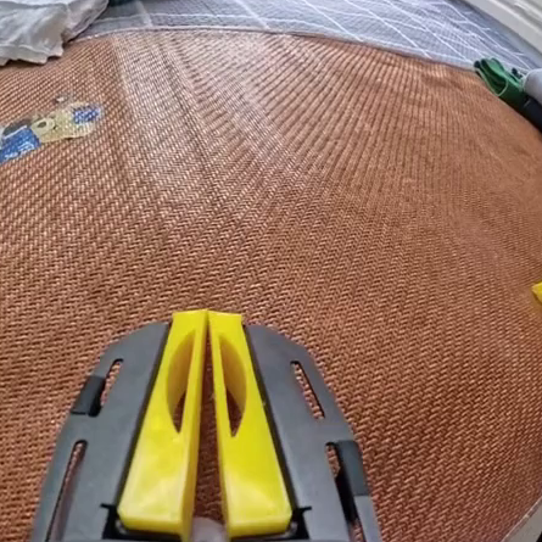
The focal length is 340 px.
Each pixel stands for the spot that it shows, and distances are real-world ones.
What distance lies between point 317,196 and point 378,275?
97 mm

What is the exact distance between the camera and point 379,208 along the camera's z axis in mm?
348

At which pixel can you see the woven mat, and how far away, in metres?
(306,184), 0.339 metres

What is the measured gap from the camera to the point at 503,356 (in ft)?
0.933

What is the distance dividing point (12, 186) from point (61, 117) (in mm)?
123

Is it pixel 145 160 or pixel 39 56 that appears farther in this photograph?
pixel 39 56

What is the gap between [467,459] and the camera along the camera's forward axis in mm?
217

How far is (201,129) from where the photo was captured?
0.357 metres

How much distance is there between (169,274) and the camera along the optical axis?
24.3 centimetres

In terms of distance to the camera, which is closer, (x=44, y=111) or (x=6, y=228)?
(x=6, y=228)

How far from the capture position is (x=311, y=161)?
364 mm

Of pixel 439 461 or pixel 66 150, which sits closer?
pixel 439 461

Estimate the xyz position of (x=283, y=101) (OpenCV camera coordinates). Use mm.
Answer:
(22, -225, 433)

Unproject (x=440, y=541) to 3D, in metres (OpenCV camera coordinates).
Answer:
(0.129, 0.179, 0.178)

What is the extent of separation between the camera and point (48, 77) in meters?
0.381

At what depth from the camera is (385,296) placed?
28.3cm

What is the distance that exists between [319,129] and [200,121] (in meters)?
0.144

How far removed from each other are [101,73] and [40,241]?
0.303 meters
